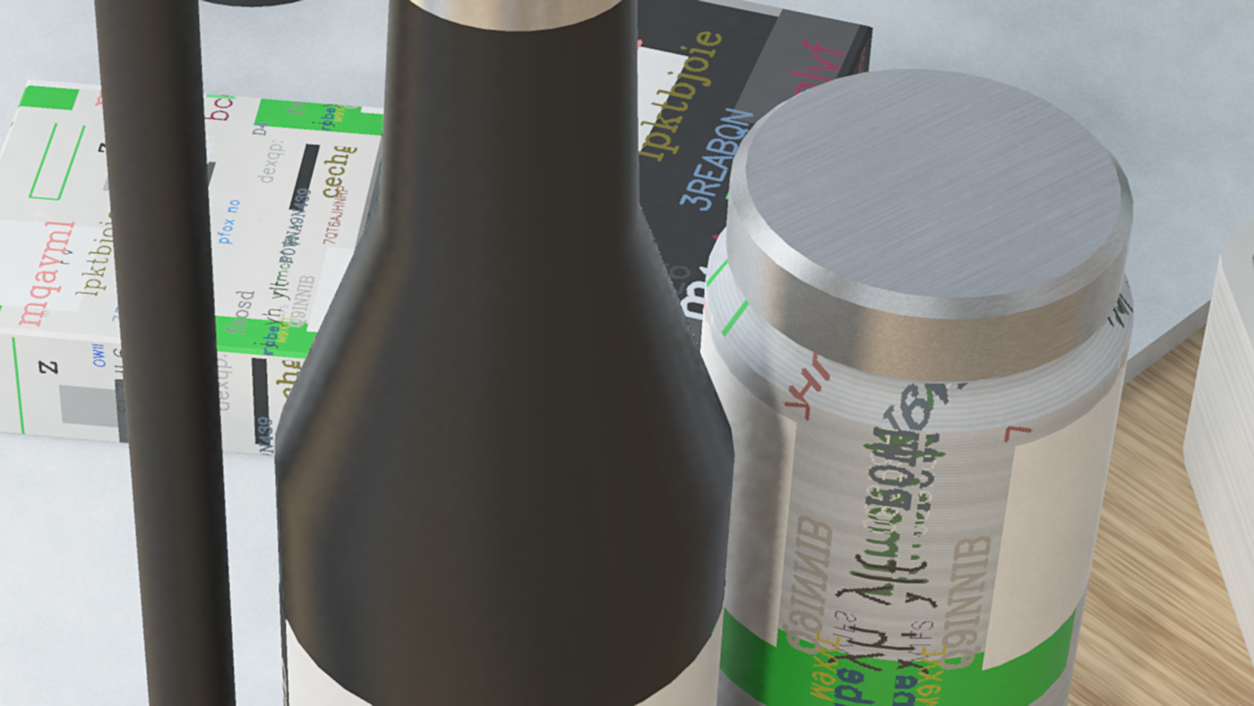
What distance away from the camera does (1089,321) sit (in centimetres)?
46.4

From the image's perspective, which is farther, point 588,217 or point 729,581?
point 729,581

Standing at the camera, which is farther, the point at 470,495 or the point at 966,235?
the point at 966,235

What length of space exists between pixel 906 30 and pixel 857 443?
29.9 centimetres

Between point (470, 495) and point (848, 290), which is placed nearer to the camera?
point (470, 495)

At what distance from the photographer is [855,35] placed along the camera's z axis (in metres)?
0.674

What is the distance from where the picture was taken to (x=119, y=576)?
0.610 metres

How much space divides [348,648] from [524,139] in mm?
79

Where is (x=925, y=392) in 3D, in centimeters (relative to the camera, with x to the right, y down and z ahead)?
(4.0, 0.5, 46.1)

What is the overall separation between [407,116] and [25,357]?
0.798 feet

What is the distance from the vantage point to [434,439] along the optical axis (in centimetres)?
41.5

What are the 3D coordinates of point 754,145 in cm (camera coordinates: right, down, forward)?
(1.8, -2.9, 47.5)

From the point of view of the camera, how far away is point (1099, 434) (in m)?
0.479

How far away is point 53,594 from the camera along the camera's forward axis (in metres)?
0.606

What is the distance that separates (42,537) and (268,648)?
5.1 cm

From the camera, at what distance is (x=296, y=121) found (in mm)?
673

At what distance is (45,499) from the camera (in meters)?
0.625
